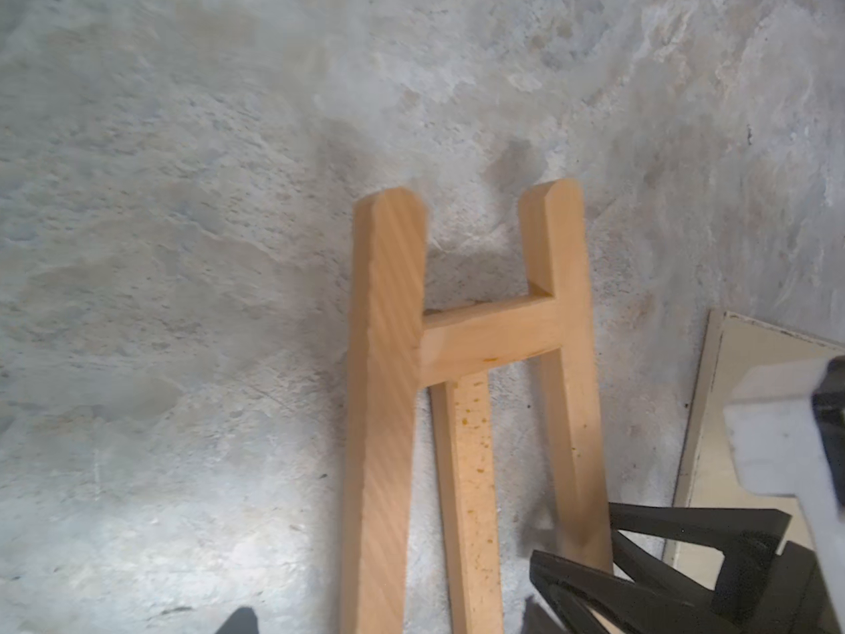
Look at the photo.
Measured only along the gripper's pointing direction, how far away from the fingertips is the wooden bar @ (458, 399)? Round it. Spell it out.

Eight centimetres

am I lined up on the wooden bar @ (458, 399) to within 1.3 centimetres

No

